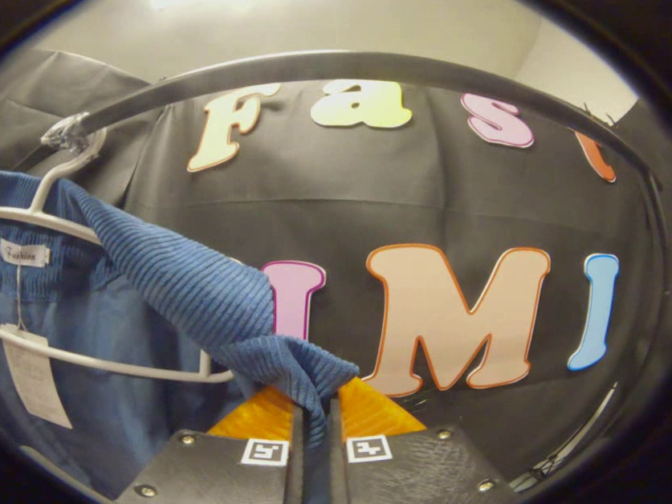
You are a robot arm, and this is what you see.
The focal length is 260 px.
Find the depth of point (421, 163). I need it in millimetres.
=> 469 mm
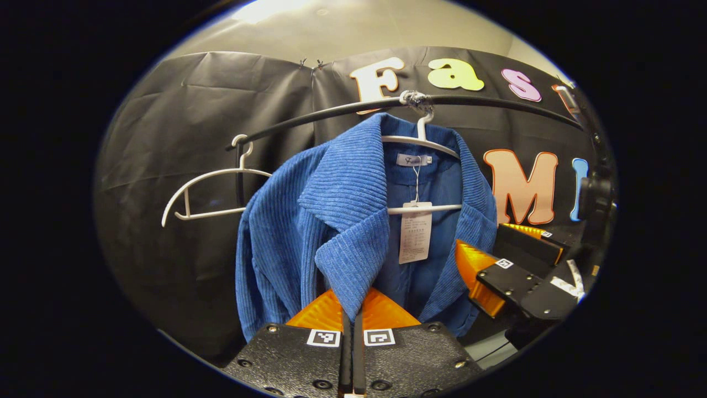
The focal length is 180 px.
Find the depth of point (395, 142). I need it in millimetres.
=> 192 mm
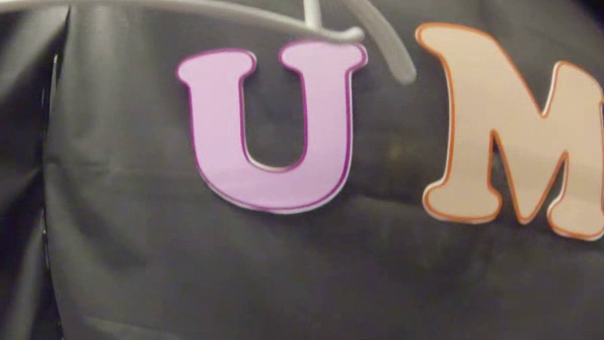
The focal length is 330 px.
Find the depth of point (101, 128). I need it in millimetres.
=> 519 mm
